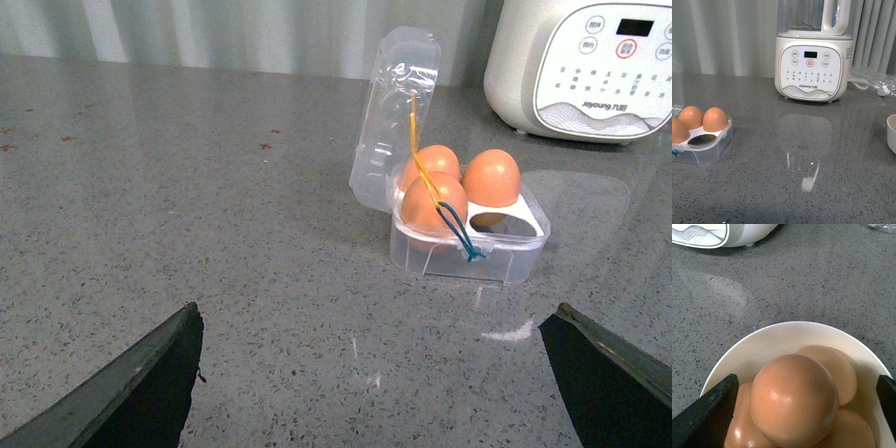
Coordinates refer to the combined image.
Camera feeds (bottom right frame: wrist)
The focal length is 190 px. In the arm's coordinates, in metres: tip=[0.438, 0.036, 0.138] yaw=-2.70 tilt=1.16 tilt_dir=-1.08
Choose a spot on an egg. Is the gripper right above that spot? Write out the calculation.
Egg: at (793, 399)
Where the gripper would land: (804, 380)
Error right in the image ~ -0.004 m
Error up in the image ~ -0.018 m
Image right, in the arm's axes = (cos(yaw), sin(yaw)) = (cos(-2.70), sin(-2.70)) = (-0.904, -0.427)
Image up, in the arm's axes = (-sin(yaw), cos(yaw)) = (0.427, -0.904)
Move = error right * image right + error up * image up = -0.004 * (-0.904, -0.427) + (-0.018) * (0.427, -0.904) = (-0.004, 0.018) m
New position = tip + move = (0.438, 0.036) + (-0.004, 0.018) = (0.434, 0.054) m
Distance to move = sqrt((-0.004)**2 + 0.018**2) = 0.018 m
Lined up (within 0.02 m)? 0.018 < 0.02, so yes
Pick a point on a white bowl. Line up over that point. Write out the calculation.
White bowl: at (779, 334)
Where the gripper would land: (804, 380)
Error right in the image ~ -0.017 m
Error up in the image ~ 0.043 m
Image right, in the arm's axes = (cos(yaw), sin(yaw)) = (cos(-2.70), sin(-2.70)) = (-0.904, -0.427)
Image up, in the arm's axes = (-sin(yaw), cos(yaw)) = (0.427, -0.904)
Move = error right * image right + error up * image up = -0.017 * (-0.904, -0.427) + 0.043 * (0.427, -0.904) = (0.034, -0.032) m
New position = tip + move = (0.438, 0.036) + (0.034, -0.032) = (0.472, 0.004) m
Distance to move = sqrt(0.034**2 + (-0.032)**2) = 0.047 m
Lined up to begin with (within 0.02 m)? 0.047 >= 0.02, so no
